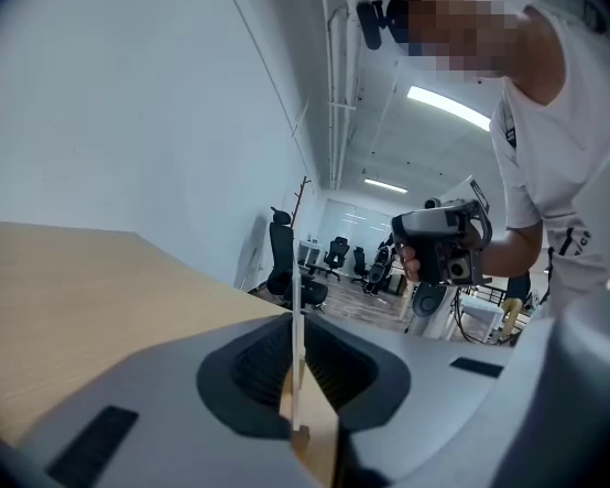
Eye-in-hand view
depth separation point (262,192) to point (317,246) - 259 cm
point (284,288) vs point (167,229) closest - point (167,229)
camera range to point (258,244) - 169 cm
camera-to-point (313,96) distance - 171 cm
